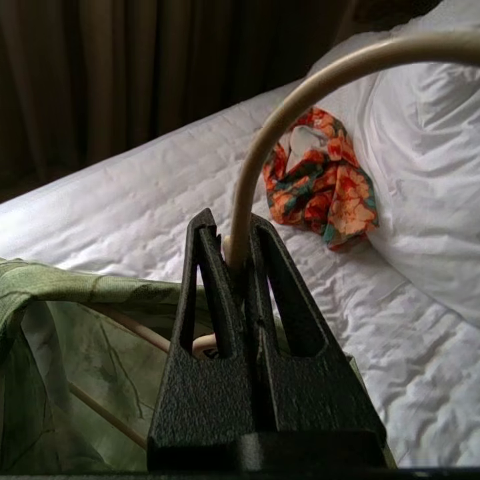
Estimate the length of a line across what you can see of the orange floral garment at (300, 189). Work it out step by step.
True size ≈ 23.1 cm
Opposite edges: (269, 205), (357, 162)
Size in the image = √((357 − 269)² + (205 − 162)²) = 98 px
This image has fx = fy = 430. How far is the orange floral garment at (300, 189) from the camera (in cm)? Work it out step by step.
Depth = focal length × true size ÷ size in the image = 430 × 23.1 ÷ 98 = 101.4 cm
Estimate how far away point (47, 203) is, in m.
0.959
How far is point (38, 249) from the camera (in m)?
0.882
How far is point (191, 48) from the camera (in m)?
1.773
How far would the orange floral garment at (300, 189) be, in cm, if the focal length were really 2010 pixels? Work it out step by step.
Depth = focal length × true size ÷ size in the image = 2010 × 23.1 ÷ 98 = 473.8 cm
